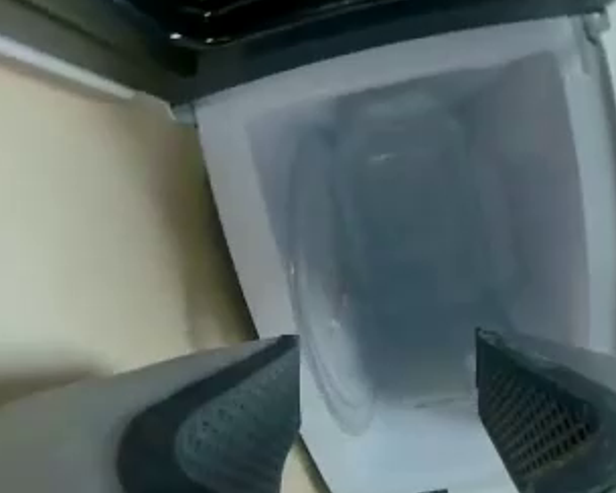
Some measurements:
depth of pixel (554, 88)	5 in.
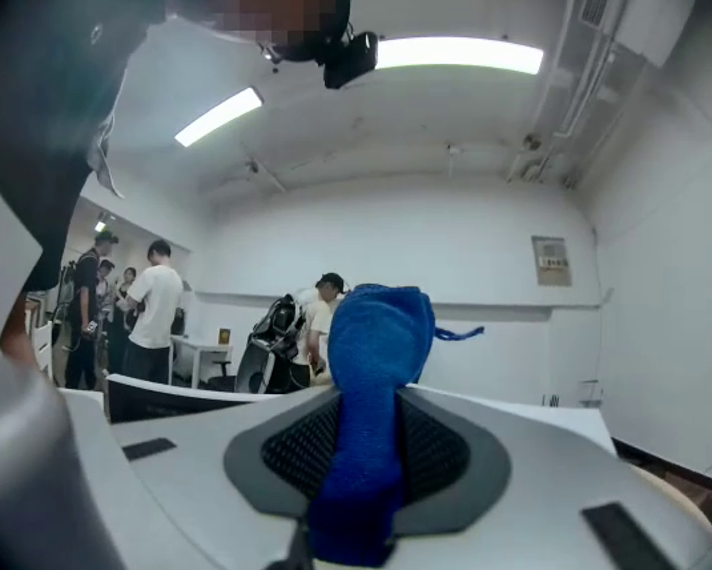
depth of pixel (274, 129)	74 in.
